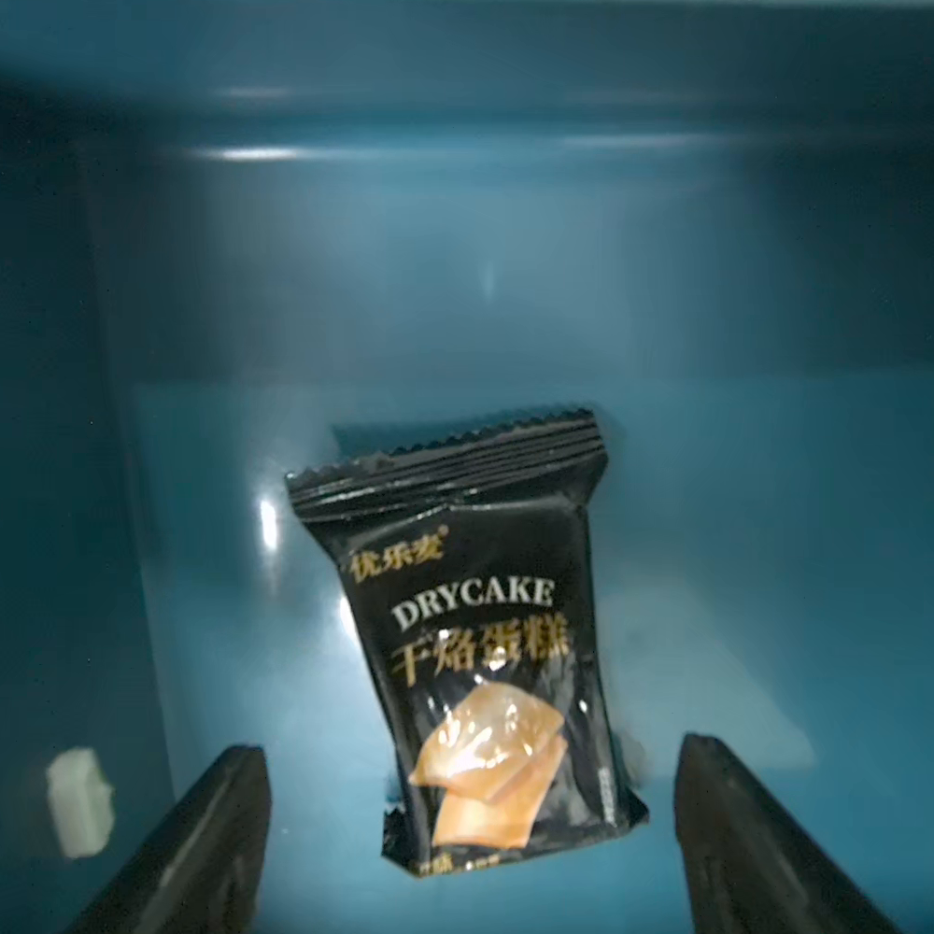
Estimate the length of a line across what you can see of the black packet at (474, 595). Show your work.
Real size ~ 7.5 cm
Endpoints: (441, 443), (532, 857)
Size in the image = sqrt((532 - 441)**2 + (857 - 443)**2) = 424 px
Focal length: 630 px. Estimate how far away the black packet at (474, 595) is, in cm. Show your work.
Depth = focal length * real size / size in the image = 630 * 7.5 / 424 = 11.1 cm
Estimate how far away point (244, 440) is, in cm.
11.3
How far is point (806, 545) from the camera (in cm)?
12.7
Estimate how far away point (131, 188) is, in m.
0.10
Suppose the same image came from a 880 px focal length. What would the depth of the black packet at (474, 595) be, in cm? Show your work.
Depth = focal length * real size / size in the image = 880 * 7.5 / 424 = 15.6 cm
